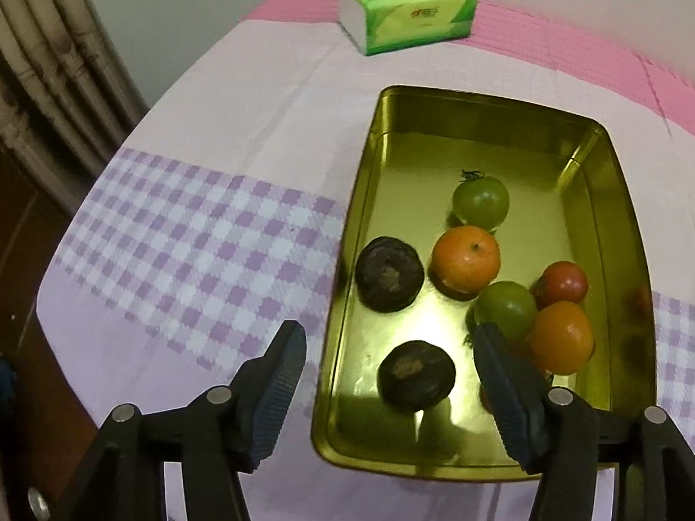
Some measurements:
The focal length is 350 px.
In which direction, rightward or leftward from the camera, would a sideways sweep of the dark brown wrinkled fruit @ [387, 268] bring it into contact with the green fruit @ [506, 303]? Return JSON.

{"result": "rightward"}

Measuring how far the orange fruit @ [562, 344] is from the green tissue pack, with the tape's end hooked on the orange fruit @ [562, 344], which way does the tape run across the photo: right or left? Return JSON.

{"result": "left"}

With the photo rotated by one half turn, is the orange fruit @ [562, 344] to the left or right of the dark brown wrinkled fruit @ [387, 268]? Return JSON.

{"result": "left"}

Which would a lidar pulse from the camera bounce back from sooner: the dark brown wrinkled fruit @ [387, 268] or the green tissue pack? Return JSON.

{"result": "the dark brown wrinkled fruit"}

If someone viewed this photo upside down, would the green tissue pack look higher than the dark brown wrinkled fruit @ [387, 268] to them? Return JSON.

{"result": "no"}

